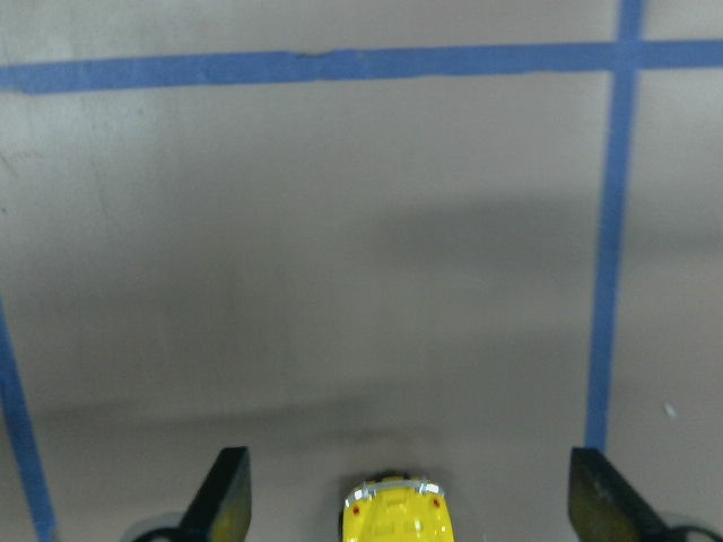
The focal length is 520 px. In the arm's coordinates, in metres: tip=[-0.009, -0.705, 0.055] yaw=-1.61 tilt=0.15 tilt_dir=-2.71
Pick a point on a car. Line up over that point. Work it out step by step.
Car: pixel (394, 516)
Going straight down, the gripper lands at: (385, 379)
Gap right in the picture ≈ 0.002 m
Gap up in the picture ≈ -0.046 m
Picture right, in the arm's axes = (cos(yaw), sin(yaw)) = (cos(-1.61), sin(-1.61)) = (-0.039, -0.999)
Picture up, in the arm's axes = (-sin(yaw), cos(yaw)) = (0.999, -0.039)
Move = gap right · picture right + gap up · picture up = 0.002 · (-0.039, -0.999) + (-0.046) · (0.999, -0.039) = (-0.046, 0.000) m
New position = tip + move = (-0.009, -0.705) + (-0.046, 0.000) = (-0.055, -0.705) m
Distance to move = √((-0.046)² + 0.000²) = 0.046 m
Lined up to begin with (within 0.02 m)? 0.046 ≥ 0.02, so no
